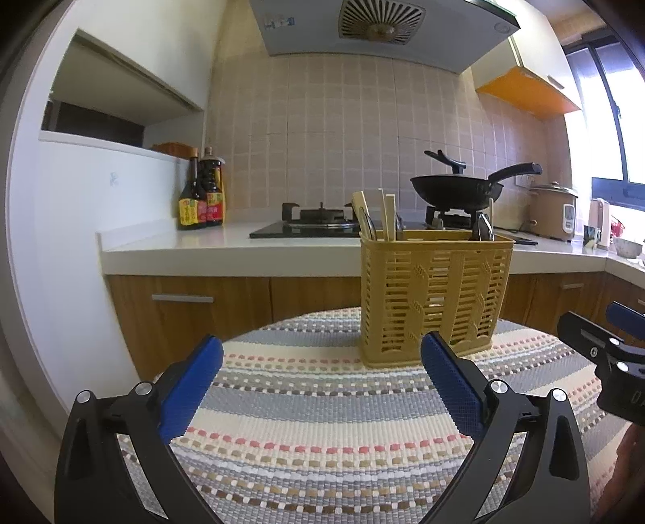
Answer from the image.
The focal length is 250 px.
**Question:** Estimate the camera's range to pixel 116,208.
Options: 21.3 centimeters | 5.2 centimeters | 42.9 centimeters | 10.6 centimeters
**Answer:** 42.9 centimeters

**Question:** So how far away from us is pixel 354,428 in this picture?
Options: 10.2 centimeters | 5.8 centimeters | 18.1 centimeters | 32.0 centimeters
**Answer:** 18.1 centimeters

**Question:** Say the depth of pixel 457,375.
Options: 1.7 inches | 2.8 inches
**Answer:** 2.8 inches

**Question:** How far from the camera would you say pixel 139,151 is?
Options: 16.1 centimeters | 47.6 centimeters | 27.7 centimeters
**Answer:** 47.6 centimeters

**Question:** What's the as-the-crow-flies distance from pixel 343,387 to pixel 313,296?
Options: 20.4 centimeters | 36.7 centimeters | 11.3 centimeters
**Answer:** 20.4 centimeters

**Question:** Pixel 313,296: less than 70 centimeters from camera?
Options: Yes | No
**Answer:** Yes

